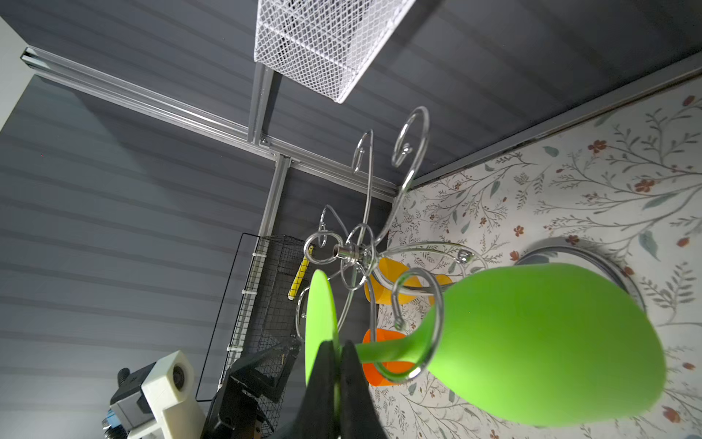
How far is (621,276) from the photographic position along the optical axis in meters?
0.28

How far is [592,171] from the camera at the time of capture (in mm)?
340

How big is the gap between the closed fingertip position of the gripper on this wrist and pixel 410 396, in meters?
0.57

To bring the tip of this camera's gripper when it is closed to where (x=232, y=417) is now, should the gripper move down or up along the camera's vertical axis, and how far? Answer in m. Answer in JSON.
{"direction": "down", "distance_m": 0.136}

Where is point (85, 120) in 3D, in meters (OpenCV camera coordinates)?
(-0.574, -0.199, 0.559)

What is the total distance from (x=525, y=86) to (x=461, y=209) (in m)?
0.23

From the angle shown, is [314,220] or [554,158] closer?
[554,158]

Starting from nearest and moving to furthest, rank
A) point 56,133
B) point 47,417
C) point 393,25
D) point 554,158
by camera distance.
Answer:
point 393,25 → point 554,158 → point 47,417 → point 56,133

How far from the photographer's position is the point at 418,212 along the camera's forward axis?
66.9cm

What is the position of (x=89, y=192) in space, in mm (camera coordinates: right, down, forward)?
(-549, -44, 543)

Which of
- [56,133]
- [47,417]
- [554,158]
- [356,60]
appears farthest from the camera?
[56,133]

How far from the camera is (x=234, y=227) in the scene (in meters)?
0.65

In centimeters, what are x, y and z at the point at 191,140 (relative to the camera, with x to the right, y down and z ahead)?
(-38.0, -17.7, 63.7)

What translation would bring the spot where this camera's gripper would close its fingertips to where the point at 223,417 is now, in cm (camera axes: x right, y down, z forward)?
(-10.7, 13.0, 13.8)

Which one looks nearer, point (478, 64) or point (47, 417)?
point (478, 64)

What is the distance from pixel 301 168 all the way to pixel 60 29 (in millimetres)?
533

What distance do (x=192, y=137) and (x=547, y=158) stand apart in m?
0.76

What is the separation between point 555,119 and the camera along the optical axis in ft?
1.35

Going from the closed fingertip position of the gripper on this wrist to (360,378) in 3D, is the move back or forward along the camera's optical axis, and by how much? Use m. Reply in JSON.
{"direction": "back", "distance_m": 0.022}

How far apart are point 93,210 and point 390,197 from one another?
0.78 meters

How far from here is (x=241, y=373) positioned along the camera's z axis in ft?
0.90

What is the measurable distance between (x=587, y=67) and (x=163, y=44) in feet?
2.22

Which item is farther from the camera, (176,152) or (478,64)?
(176,152)

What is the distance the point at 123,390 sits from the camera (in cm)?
19.5

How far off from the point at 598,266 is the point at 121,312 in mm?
833

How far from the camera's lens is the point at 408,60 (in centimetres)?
38.0

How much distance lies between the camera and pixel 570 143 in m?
0.37
